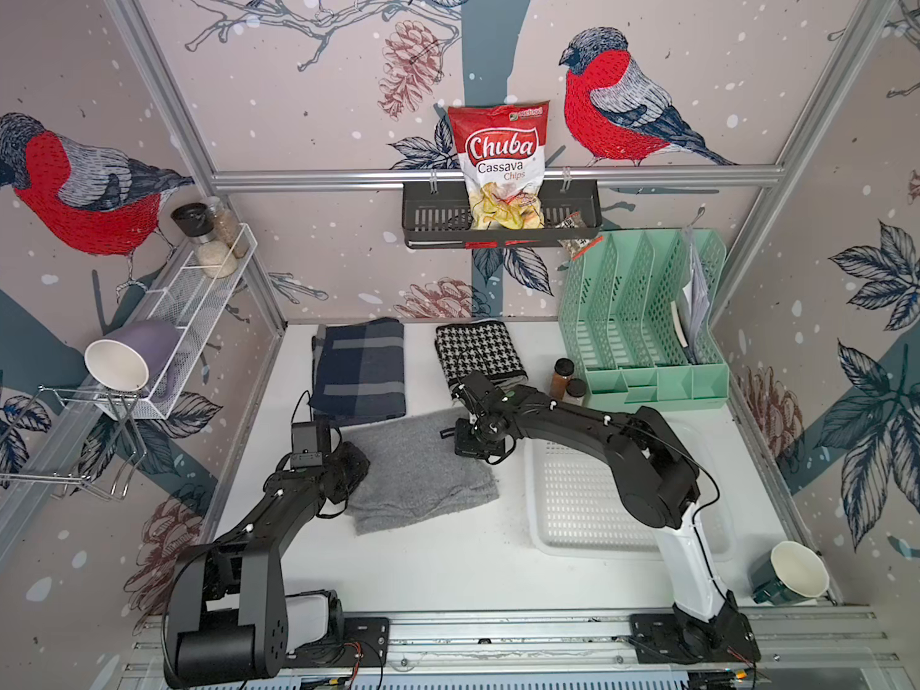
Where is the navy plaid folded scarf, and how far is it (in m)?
(362, 362), 1.118 m
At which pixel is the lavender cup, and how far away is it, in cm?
(145, 349), 62.0 cm
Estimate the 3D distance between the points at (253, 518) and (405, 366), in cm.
63.9
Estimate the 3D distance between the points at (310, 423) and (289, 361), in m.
0.499
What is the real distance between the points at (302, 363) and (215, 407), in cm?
22.1
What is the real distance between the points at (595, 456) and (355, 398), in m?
0.633
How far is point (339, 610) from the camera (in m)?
0.689
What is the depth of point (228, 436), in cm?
105.0
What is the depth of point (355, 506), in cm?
84.1
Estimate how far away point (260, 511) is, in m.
0.540
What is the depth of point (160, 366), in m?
0.663
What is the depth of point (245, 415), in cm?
111.1
